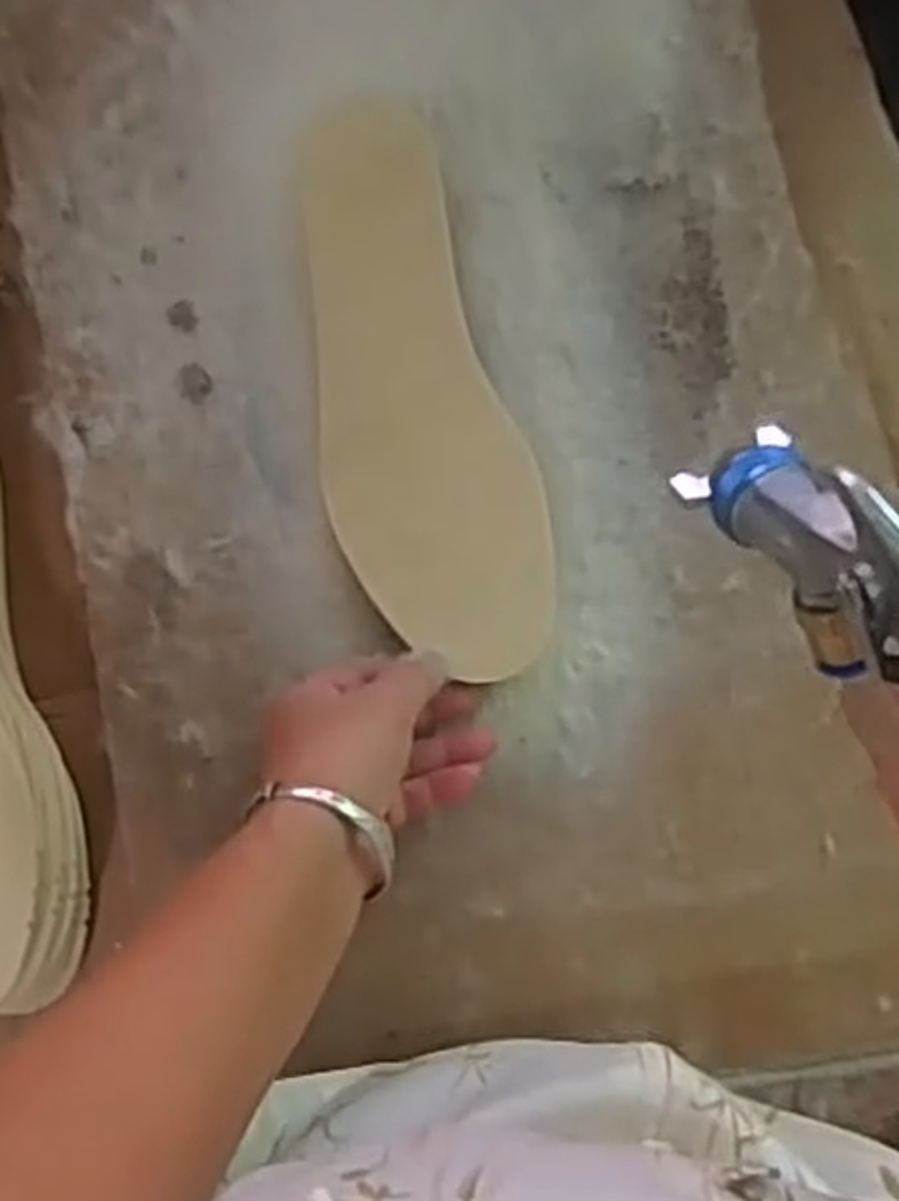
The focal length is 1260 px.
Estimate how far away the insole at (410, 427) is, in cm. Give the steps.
Opposite edges: (318, 121), (499, 682)
Real size ~ 26.6 cm
Apparent size = sqrt((499 - 318)**2 + (682 - 121)**2) = 589 px
Distance = focal length * real size / apparent size = 1260 * 26.6 / 589 = 56.9 cm
